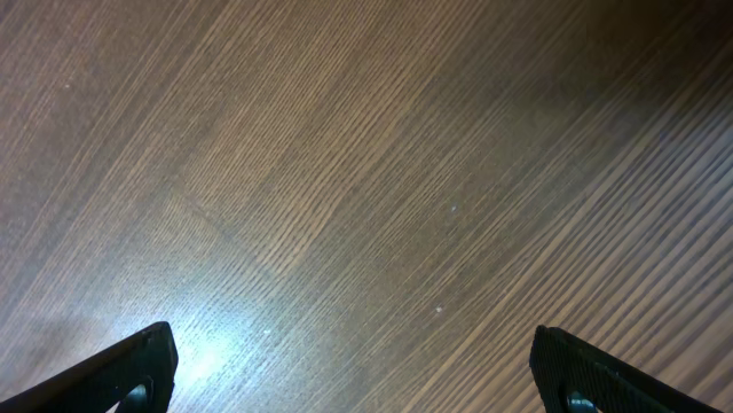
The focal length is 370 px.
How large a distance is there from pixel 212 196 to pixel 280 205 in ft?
0.159

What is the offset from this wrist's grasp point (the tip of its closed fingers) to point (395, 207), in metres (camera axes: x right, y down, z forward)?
(0.021, -0.034, 0.148)

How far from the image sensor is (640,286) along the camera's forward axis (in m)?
0.232

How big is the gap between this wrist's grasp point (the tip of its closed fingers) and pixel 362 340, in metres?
0.168

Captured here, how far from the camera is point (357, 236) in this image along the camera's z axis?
0.810 feet

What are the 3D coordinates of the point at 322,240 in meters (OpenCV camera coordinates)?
(-0.027, 0.024, 0.250)

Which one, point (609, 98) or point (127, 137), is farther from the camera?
point (127, 137)

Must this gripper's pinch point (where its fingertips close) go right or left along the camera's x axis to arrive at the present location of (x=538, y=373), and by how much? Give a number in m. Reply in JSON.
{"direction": "right", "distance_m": 0.044}

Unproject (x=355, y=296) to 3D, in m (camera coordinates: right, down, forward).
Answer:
(-0.005, 0.062, 0.251)

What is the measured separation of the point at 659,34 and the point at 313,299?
0.884 ft

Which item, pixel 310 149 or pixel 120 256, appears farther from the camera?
pixel 120 256

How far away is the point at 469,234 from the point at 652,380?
175 millimetres

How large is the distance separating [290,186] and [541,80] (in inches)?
6.77

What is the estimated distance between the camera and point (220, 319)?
0.263m

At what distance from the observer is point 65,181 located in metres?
0.266

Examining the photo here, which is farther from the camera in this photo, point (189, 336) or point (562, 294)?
point (189, 336)

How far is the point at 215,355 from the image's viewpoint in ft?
0.871

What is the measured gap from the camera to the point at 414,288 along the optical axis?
0.808 feet

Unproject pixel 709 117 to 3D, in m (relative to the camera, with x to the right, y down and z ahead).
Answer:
(0.206, -0.052, 0.219)

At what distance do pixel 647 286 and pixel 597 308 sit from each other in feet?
0.108

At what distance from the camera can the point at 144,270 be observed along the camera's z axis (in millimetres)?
266

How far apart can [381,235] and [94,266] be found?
8.35 inches

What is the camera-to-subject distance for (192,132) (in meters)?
0.253

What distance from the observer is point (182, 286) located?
0.264 metres

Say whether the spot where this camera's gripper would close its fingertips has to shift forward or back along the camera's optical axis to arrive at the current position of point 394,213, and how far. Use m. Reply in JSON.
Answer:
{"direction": "forward", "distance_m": 0.148}
